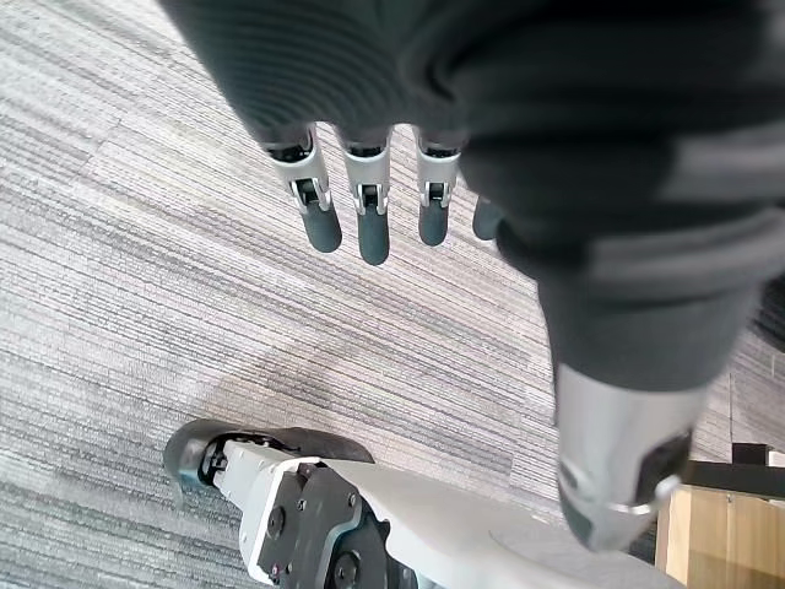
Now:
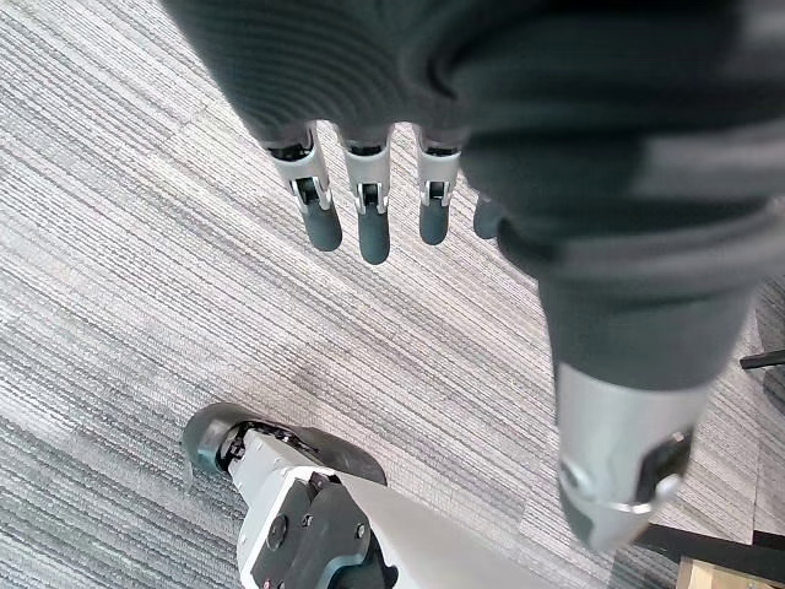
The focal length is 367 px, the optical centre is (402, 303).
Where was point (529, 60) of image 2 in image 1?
on the gripper
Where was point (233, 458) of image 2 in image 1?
[217, 470]
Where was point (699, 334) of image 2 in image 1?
on the gripper
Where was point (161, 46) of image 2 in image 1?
[59, 63]
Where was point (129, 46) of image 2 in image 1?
[25, 70]
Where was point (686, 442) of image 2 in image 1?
on the gripper
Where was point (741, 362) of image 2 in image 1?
hidden
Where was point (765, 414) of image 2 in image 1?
hidden
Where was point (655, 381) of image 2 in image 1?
on the gripper
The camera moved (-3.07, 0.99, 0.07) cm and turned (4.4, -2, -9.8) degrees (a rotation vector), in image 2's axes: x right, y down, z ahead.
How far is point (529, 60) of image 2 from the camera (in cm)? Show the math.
Match in image 1: it moves with the camera, so can't triangulate
Estimated depth: about 3.8 cm
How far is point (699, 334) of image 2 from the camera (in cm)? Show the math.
Match in image 1: it moves with the camera, so can't triangulate
Estimated depth: about 4.3 cm
